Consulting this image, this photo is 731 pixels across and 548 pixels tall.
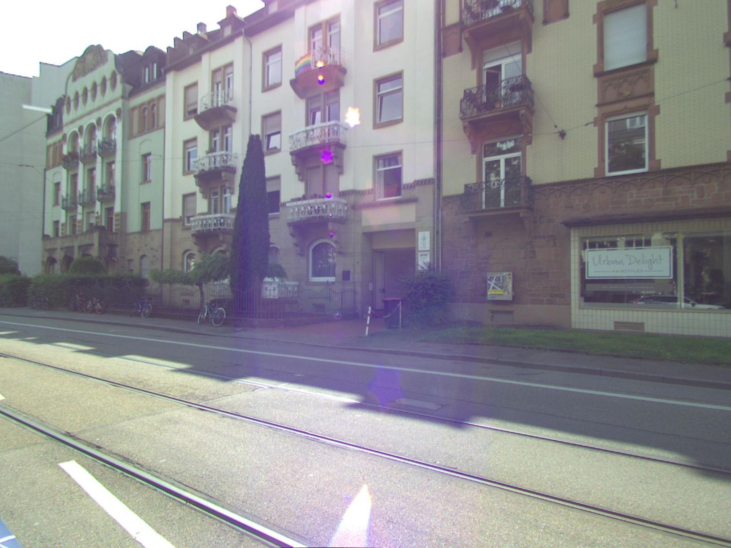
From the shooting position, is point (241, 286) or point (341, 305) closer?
point (241, 286)

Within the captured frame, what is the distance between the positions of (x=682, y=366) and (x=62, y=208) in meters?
42.8

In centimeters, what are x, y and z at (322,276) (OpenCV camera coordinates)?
(-218, 10, 2280)

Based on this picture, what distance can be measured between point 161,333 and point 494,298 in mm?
12217

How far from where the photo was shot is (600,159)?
52.6 ft

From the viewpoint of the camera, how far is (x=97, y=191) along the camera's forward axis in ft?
109

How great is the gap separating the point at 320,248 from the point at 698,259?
1545 cm

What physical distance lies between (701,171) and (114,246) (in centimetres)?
3342

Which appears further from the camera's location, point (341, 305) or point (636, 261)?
point (341, 305)

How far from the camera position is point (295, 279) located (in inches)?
901

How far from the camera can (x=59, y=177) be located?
3947 cm

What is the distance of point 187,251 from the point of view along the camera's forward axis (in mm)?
28713

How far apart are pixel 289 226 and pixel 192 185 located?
10.4 m

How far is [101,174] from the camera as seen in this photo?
34029 mm

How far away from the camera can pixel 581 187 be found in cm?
1625

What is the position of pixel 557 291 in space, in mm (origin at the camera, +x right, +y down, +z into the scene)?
(6703, 605, 16619)

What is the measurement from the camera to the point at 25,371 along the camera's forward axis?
24.8 ft

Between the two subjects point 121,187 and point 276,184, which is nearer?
point 276,184

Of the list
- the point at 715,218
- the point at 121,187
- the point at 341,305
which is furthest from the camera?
the point at 121,187

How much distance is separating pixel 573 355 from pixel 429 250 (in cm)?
909

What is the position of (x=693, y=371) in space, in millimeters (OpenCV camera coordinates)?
(6171, 1802, 9138)

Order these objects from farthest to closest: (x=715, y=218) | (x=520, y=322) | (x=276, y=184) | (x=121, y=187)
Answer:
(x=121, y=187) > (x=276, y=184) > (x=520, y=322) > (x=715, y=218)

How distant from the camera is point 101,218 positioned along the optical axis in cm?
3391
